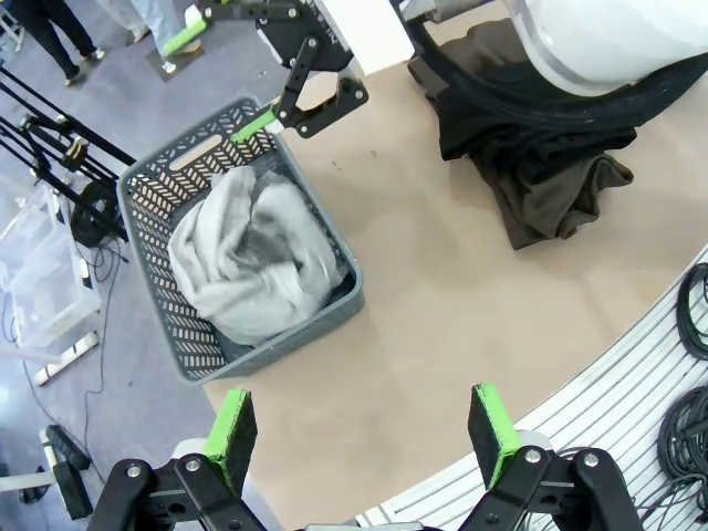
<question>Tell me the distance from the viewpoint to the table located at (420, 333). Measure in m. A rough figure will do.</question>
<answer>I'd estimate 0.49 m.</answer>
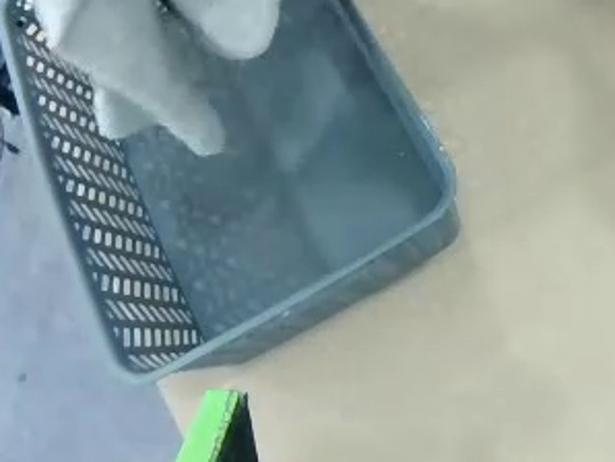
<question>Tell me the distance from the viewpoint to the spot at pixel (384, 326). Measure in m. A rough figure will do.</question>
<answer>I'd estimate 0.51 m.</answer>
